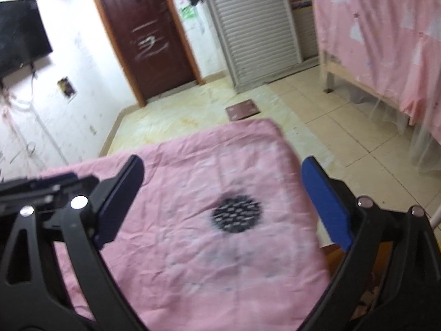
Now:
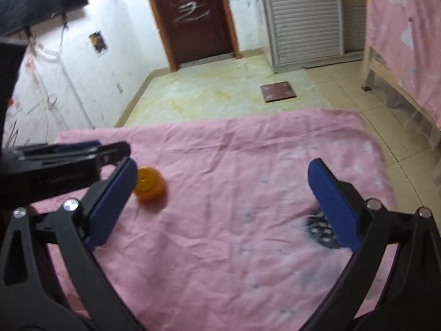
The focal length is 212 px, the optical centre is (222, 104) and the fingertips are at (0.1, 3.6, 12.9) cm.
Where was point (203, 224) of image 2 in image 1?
[140, 222]
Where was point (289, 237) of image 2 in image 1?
[198, 225]
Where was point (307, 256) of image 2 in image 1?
[210, 238]
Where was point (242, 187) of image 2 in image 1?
[166, 192]
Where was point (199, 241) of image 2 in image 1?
[137, 234]
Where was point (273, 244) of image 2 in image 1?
[186, 231]
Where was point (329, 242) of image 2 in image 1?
[230, 227]
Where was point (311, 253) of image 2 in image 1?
[213, 236]
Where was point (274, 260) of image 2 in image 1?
[186, 243]
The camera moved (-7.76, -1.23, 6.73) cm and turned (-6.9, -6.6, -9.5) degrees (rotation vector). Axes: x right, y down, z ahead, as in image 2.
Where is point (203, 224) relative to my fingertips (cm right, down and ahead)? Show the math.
Same point in image 1: (140, 222)
Lens distortion: too large to triangulate
Depth ~ 17.6 cm
Right of the camera ~ -1.8 cm
Down from the camera ~ 11.4 cm
From the fingertips = (right, down, depth) - fingertips = (-1.8, 11.4, 17.6) - (0.1, 3.6, 12.9) = (-1.9, 7.8, 4.7) cm
Between the fingers? no
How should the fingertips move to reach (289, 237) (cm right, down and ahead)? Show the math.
Same point in image 1: (198, 225)
Lens distortion: too large to triangulate
Depth ~ 14.6 cm
Right of the camera ~ 5.6 cm
Down from the camera ~ 11.2 cm
From the fingertips = (right, down, depth) - fingertips = (5.6, 11.2, 14.6) - (0.1, 3.6, 12.9) = (5.5, 7.6, 1.7) cm
Between the fingers? no
